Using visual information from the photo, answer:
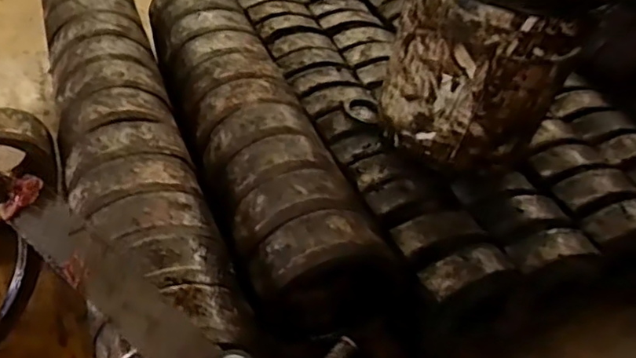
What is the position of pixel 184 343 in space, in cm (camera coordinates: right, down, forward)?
(-8.2, 10.0, 36.0)

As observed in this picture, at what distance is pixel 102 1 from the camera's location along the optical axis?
1.288 m

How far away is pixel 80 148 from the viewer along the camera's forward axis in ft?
3.251

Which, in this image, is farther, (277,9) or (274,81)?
(277,9)

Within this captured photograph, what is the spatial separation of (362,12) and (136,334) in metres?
1.277

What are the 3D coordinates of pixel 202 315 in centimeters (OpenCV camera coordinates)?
(-14.9, 17.5, 76.0)

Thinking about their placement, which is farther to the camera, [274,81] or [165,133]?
[274,81]

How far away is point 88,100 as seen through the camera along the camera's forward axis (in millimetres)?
1050

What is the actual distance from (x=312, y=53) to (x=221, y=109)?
33.2 cm

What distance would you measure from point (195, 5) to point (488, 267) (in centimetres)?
83.2

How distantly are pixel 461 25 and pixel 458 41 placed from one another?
2.6 cm

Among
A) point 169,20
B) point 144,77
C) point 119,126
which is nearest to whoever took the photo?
point 119,126

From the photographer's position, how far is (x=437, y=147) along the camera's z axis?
1.075 metres

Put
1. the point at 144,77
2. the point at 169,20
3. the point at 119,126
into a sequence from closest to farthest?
1. the point at 119,126
2. the point at 144,77
3. the point at 169,20

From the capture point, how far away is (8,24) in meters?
1.600

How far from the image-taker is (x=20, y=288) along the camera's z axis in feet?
1.391

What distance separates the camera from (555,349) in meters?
1.066

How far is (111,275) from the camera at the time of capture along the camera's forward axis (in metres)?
0.372

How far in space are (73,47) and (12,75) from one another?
378 millimetres

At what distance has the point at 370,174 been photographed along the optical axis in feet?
3.634

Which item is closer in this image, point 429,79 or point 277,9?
point 429,79

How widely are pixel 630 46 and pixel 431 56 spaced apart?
2.251ft

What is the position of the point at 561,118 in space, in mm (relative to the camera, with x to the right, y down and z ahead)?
(476, -119, 1304)
